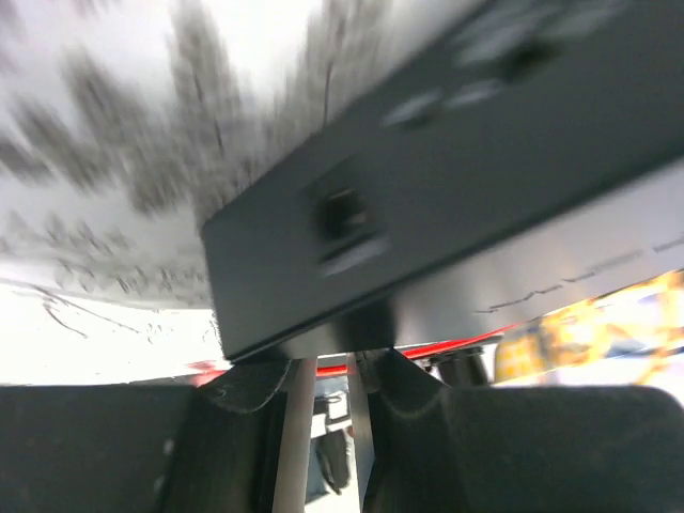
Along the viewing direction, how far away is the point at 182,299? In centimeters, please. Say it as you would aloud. eleven centimetres
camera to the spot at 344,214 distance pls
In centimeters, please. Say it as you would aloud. six centimetres
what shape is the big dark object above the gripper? It's a long rectangular block.
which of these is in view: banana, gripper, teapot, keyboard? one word Gripper
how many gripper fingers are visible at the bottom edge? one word Two
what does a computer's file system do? It organizes how data is stored and found on a drive.
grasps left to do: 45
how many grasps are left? 45 grasps
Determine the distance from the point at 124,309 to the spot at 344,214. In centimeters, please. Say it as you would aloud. seven centimetres
